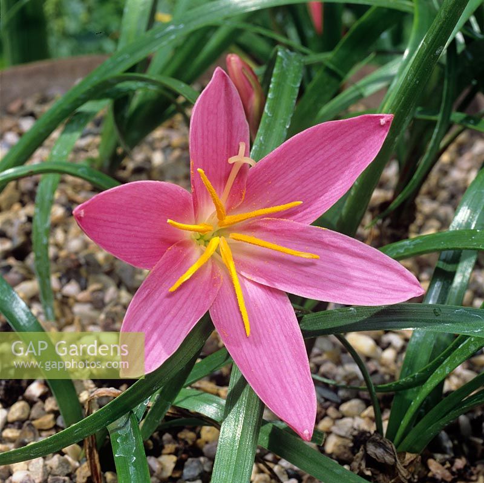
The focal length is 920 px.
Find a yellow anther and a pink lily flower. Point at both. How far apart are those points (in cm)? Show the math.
Yellow anther: pixel (235, 282), depth ≈ 18.5 cm
Pink lily flower: pixel (249, 246), depth ≈ 20.0 cm
Offset across the image ≈ 0.8 cm
Depth offset = 20.0 − 18.5 = 1.5 cm
Distance = √(offset across the image² + depth offset²) = √(0.8² + 1.5²) = 1.7 cm
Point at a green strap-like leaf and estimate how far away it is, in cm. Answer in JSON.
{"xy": [49, 199], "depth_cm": 26.6}
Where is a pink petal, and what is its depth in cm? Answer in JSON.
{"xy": [327, 272], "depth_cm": 19.4}
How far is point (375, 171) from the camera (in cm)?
20.6
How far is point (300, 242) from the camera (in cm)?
19.7
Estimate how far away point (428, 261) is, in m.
0.314
